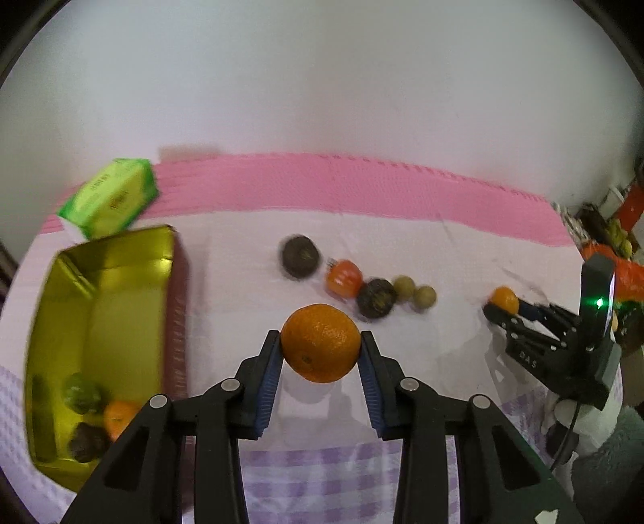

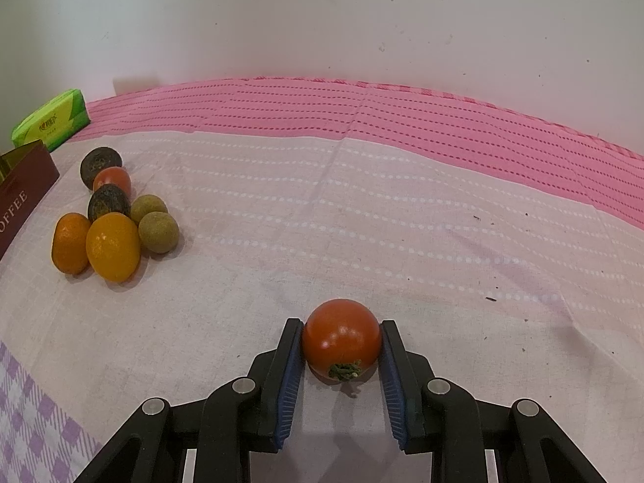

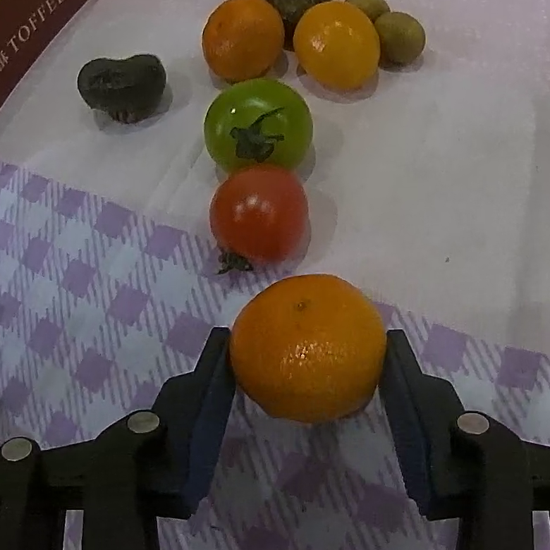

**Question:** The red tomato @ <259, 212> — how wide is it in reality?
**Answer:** 3.0 centimeters

